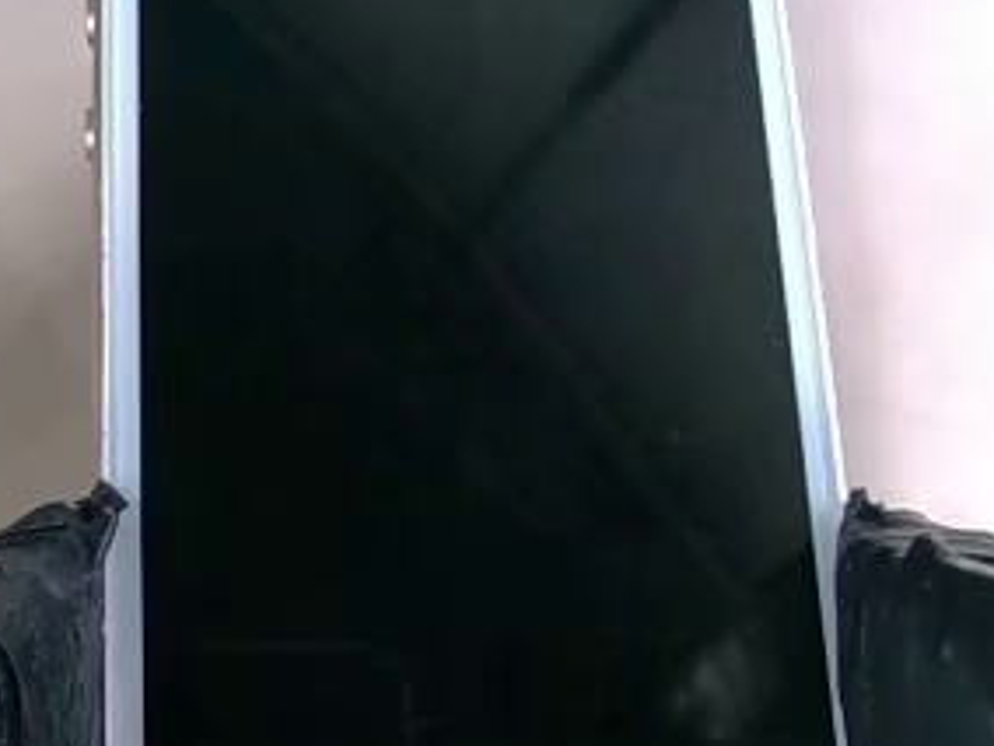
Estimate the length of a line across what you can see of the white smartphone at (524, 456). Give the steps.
Actual size: about 5.4 cm
Edges: (108, 469), (836, 448)
Apparent size = sqrt((836 - 108)^2 + (469 - 448)^2) = 728 px
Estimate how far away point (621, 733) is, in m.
0.096
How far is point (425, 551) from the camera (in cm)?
9.9
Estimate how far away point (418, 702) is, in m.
0.096
